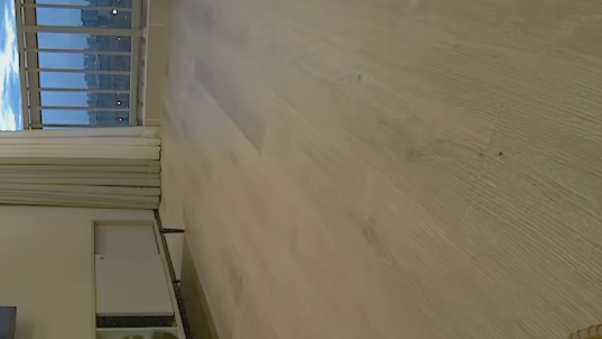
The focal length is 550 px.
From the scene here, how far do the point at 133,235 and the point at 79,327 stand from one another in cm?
51.3

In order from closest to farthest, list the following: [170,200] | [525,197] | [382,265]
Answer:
[525,197], [382,265], [170,200]

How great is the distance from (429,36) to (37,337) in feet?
6.75

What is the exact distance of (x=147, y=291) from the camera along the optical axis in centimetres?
216.3

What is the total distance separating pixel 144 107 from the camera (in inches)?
151.67

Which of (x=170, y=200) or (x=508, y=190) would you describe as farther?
(x=170, y=200)

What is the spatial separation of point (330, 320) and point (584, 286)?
0.65 metres

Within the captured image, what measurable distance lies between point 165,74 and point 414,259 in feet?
9.98

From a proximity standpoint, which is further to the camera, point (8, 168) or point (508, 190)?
point (8, 168)

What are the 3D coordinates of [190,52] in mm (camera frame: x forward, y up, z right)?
(2895, 589, -555)

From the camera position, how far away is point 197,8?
2740 millimetres

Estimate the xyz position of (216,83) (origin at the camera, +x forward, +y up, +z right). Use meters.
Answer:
(2.327, 0.344, -0.337)

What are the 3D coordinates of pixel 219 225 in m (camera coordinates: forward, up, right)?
(2.221, -0.218, -0.314)

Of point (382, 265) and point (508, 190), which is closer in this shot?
point (508, 190)

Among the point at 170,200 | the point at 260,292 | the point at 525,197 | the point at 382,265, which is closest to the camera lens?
the point at 525,197

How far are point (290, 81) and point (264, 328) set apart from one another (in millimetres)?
708

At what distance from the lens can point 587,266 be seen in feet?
2.16

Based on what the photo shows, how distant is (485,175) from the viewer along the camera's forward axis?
810 millimetres

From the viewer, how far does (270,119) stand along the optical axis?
5.432 ft

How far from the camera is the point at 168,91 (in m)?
3.55

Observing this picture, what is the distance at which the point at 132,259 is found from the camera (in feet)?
7.81

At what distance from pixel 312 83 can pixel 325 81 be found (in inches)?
2.65

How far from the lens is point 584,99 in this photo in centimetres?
67.9
